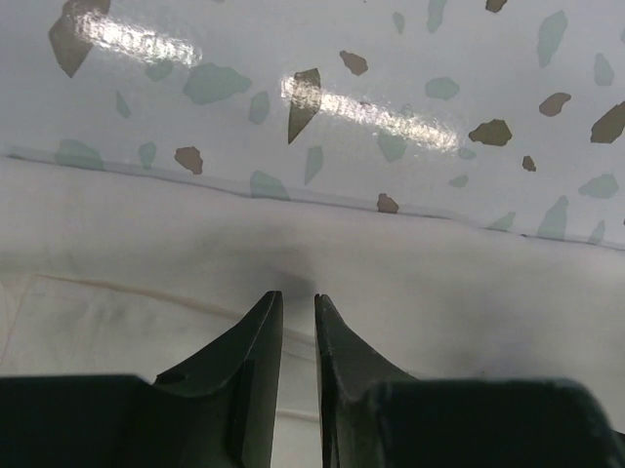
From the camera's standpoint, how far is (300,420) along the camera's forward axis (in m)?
0.181

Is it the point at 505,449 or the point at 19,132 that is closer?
the point at 505,449

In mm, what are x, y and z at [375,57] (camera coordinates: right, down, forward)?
(20, -65, 136)

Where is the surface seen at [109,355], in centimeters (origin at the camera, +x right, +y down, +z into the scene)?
(-8.6, 4.8, 15.4)

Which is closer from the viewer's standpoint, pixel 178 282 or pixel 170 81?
pixel 170 81

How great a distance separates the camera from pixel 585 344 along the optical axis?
20.3 centimetres

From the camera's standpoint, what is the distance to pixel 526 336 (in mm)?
192

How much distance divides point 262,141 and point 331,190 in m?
0.032

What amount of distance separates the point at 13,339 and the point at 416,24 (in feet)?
0.631

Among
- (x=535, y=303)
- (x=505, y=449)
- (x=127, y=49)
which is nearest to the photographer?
(x=505, y=449)

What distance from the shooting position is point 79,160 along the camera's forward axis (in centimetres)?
13.0

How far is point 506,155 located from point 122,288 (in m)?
0.165

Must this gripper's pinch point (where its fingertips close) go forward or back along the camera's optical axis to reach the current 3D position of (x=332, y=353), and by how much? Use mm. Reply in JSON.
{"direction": "back", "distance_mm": 62}

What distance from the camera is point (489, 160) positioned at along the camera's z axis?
158 millimetres

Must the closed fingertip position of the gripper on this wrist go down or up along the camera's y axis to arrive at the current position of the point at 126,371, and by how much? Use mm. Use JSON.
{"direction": "down", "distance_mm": 32}

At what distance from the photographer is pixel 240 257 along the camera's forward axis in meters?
0.152

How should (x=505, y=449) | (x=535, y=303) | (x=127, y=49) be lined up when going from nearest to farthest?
(x=505, y=449)
(x=127, y=49)
(x=535, y=303)

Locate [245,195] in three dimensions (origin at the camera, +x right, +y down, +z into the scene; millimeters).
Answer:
(-28, -16, 144)

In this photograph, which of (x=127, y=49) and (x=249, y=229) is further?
(x=249, y=229)

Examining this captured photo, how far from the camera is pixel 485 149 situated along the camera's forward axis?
156 millimetres

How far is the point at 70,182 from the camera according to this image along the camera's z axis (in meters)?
0.130

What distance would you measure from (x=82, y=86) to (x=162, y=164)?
34 millimetres

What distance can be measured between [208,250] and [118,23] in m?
0.081

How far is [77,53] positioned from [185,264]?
0.259 feet

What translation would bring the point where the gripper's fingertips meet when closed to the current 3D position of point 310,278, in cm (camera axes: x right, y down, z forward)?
(0.4, -0.7, 1.4)

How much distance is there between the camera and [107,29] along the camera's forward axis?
119mm

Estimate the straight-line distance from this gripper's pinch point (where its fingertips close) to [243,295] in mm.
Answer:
25
